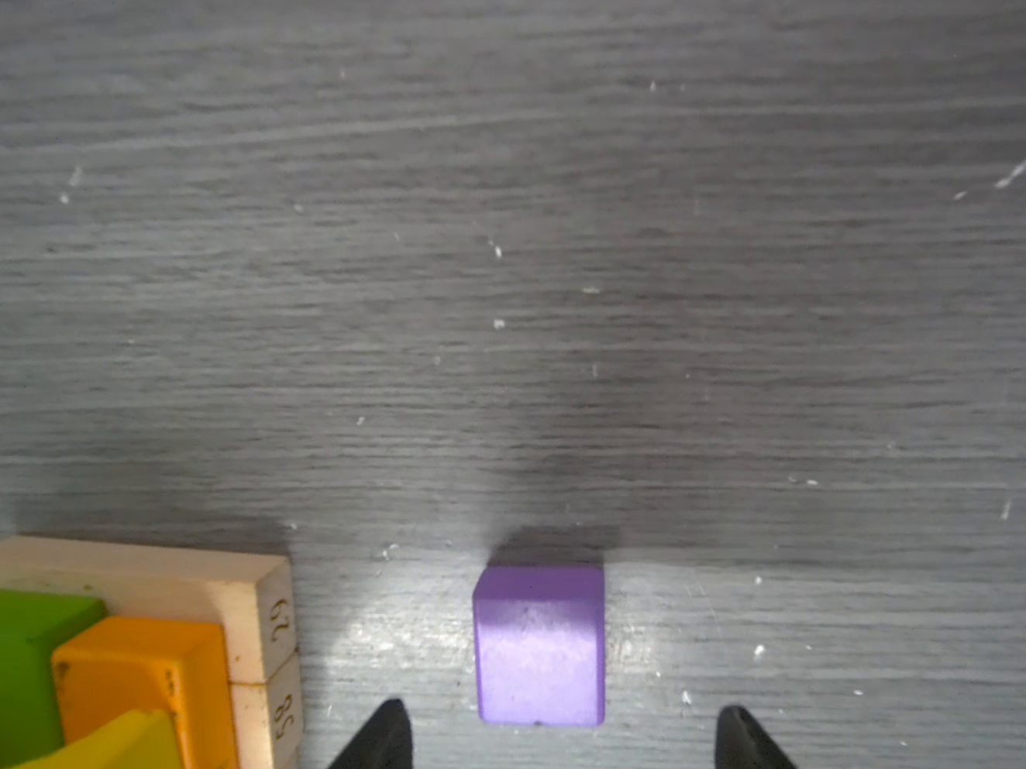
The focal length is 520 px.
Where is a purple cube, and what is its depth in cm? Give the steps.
Location: (540, 648)
Endpoints: (474, 643), (604, 644)
Span in the image = √((604 − 474)² + (644 − 643)²) = 130 px
Physical span ≈ 2.9 cm
Distance = focal length × physical span ÷ span in the image = 520 × 2.9 ÷ 130 = 11.6 cm
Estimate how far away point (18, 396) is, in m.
0.129
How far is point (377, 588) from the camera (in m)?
0.132
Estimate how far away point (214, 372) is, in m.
0.124
